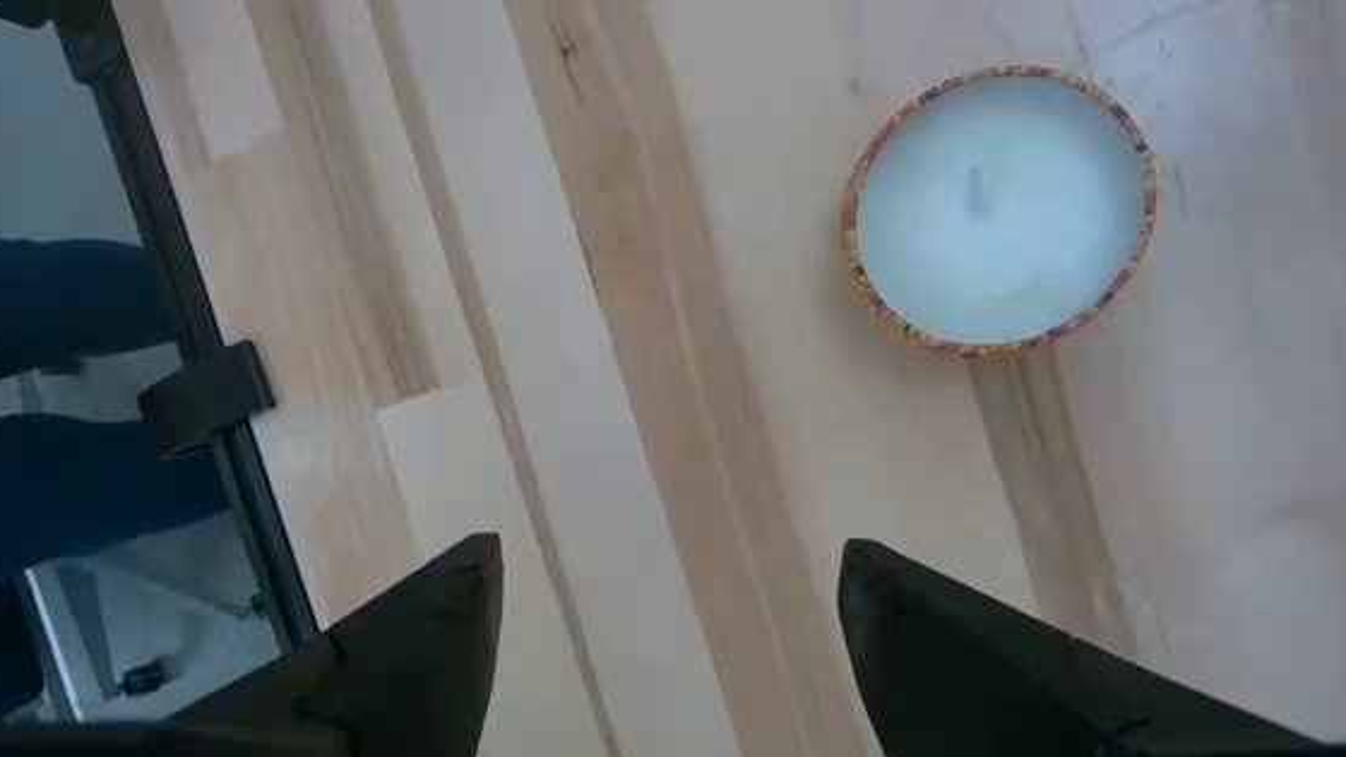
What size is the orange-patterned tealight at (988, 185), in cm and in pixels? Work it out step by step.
Physical span ≈ 5.9 cm
Edges: (938, 85), (1062, 332)
Span in the image = √((1062 − 938)² + (332 − 85)²) = 276 px
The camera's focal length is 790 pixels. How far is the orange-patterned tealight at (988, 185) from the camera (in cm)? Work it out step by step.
Distance from the camera = focal length × physical span ÷ span in the image = 790 × 5.9 ÷ 276 = 16.9 cm
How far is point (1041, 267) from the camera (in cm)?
16.8
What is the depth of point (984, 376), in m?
0.201
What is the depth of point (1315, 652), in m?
0.185
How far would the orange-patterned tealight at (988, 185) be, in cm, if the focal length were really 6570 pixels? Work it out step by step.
Distance from the camera = focal length × physical span ÷ span in the image = 6570 × 5.9 ÷ 276 = 140.4 cm
